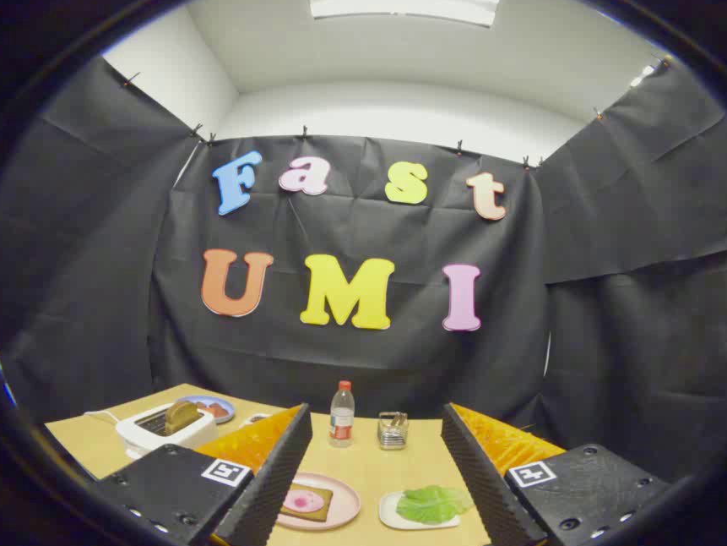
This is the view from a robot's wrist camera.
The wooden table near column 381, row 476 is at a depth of 44.5 centimetres.
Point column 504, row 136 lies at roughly 129.2 centimetres from the camera.
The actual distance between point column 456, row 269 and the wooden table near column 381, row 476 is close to 91.9 centimetres.
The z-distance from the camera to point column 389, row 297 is 107.9 centimetres.
